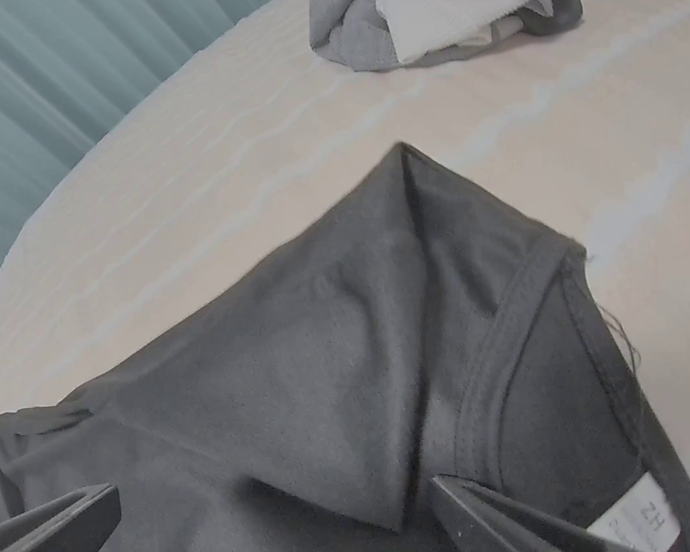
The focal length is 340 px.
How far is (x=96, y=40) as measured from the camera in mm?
929

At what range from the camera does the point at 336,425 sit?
0.315ft

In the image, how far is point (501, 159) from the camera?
15.4cm

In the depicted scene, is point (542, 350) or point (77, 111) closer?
point (542, 350)

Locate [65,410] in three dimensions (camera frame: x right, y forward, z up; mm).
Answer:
(-183, 163, -87)

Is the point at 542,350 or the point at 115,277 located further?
the point at 115,277

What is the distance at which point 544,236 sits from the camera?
0.369 ft

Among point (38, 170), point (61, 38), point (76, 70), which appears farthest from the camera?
point (38, 170)

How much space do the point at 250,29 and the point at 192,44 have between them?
2.133 feet

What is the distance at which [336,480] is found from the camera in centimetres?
9.2

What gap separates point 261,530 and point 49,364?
0.28 m

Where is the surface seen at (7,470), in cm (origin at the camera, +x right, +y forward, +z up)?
(-26.8, 15.8, -15.5)

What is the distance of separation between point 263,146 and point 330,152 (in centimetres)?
7.7

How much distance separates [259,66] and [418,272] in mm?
433

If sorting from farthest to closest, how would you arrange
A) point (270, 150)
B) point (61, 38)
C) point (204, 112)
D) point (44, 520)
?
point (61, 38) > point (204, 112) > point (270, 150) > point (44, 520)

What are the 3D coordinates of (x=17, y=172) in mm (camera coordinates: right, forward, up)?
(-1452, 1075, 541)

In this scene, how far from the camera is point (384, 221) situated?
4.74 inches

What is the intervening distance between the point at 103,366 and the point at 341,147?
0.712ft

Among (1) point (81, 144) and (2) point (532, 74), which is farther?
(1) point (81, 144)

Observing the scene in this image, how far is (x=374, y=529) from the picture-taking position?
0.09 meters

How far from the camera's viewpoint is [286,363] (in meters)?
0.11

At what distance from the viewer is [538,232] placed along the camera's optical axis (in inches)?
4.49

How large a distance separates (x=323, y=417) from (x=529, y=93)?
19.6 cm
